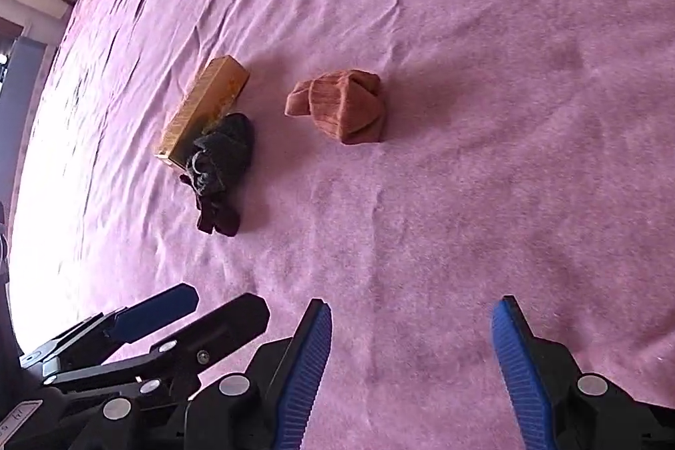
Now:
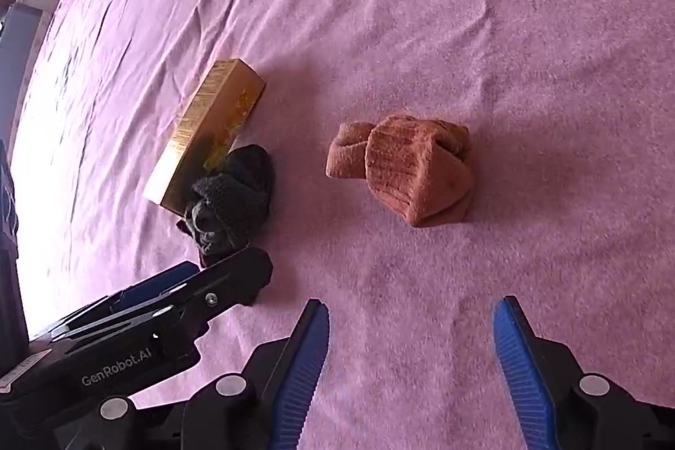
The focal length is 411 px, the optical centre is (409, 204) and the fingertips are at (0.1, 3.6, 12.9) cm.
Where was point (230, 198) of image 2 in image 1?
[220, 149]
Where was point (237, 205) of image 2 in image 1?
[225, 152]
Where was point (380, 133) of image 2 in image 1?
[318, 80]
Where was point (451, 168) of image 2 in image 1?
[365, 99]
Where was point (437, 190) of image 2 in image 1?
[355, 112]
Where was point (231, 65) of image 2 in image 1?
[223, 60]
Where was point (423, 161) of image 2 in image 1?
[343, 92]
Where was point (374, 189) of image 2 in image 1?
[317, 120]
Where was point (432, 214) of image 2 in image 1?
[355, 131]
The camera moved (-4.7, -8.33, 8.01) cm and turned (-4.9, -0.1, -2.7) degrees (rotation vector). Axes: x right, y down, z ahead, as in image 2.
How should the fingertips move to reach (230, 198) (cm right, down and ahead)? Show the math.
In image 1: (220, 149)
Lens distortion: too large to triangulate
Depth ≈ 25.0 cm
Right of the camera ≈ -11.7 cm
Down from the camera ≈ -0.4 cm
From the fingertips = (right, down, depth) - fingertips = (-11.7, -0.4, 25.0) - (0.1, 3.6, 12.9) = (-11.8, -4.0, 12.1) cm
Would closing now pinch that exact spot? no
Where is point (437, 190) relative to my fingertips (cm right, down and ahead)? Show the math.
In image 1: (355, 112)
Lens distortion: small
Without the rotation = (355, 112) rotated by (4.9, 0.1, 2.7) degrees = (360, 72)
Shift in y = 72 - 190 = -118 px
Pixels from centre = 72 - 204 = -132 px
Depth = (focal length * move down - pixels from centre * move ahead) / shift = (411 * (-8.33) - (-132) * 8.01) / (-118) = (-3423.63 - (-1057.32)) / (-118) = -2366.31 / (-118) = 20.1 cm
Right of the camera = (x - centre x) * depth / focal length = (437 - 409) * 20.1 / 411 = 1.4 cm
Down from the camera = (y - centre y) * depth / focal length = (190 - 204) * 20.1 / 411 = -0.7 cm
From the fingertips = (right, down, depth) - fingertips = (1.4, -0.7, 20.1) - (0.1, 3.6, 12.9) = (1.3, -4.3, 7.2) cm
Would closing now pinch that exact spot? no
